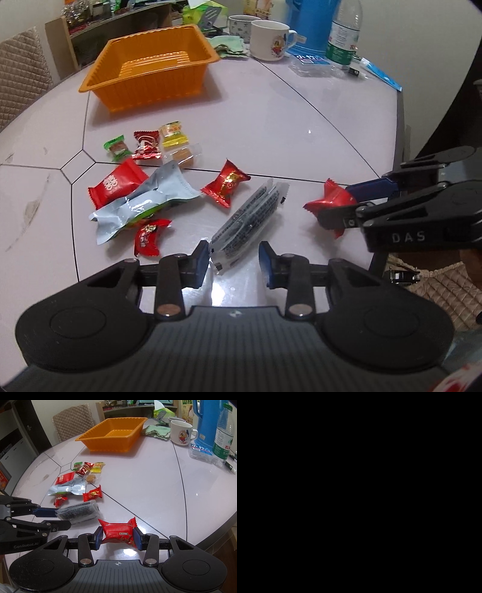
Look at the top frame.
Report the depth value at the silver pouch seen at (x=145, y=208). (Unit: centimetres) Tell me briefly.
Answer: Looks like 19.5 cm.
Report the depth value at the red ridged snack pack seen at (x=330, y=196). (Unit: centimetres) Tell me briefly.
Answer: Looks like 19.2 cm.
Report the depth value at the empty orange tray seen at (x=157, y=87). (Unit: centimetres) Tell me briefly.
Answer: Looks like 30.2 cm.
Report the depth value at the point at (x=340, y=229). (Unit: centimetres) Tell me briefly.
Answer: Looks like 16.7 cm.
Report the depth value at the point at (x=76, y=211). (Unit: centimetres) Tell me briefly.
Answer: Looks like 21.2 cm.
